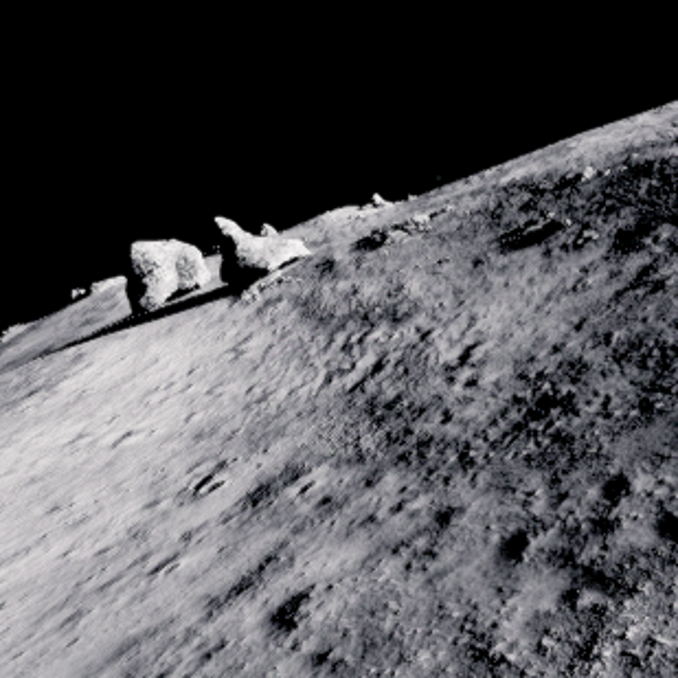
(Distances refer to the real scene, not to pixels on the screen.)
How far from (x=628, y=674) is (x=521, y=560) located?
288 centimetres

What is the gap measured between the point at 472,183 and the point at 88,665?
189 ft

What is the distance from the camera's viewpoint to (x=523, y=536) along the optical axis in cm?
988

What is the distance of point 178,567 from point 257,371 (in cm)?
2075

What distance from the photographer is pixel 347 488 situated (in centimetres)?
1594

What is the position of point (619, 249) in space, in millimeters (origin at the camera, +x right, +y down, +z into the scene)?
(11265, -3883, 29625)

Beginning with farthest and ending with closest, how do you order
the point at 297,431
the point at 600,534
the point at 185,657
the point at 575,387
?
1. the point at 297,431
2. the point at 575,387
3. the point at 185,657
4. the point at 600,534

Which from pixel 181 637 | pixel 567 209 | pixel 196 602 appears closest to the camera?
pixel 181 637

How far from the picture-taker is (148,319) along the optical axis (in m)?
56.8

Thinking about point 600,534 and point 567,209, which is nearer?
point 600,534

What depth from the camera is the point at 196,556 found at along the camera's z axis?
14.9 metres

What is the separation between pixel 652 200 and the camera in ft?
110

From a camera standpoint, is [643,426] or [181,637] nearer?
[181,637]

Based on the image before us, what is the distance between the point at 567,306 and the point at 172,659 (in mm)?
19209

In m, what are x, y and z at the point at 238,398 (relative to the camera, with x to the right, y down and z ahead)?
(-4.64, 2.43, 32.11)

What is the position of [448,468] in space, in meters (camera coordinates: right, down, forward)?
(2.02, 2.34, 14.52)

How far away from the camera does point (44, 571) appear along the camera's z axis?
17361mm

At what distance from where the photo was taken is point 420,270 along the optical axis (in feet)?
135

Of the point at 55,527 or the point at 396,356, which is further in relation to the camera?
the point at 396,356

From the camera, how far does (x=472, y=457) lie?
47.9ft

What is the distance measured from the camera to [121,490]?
23.8 meters

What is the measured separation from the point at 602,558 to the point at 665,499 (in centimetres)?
140

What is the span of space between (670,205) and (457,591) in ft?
90.9
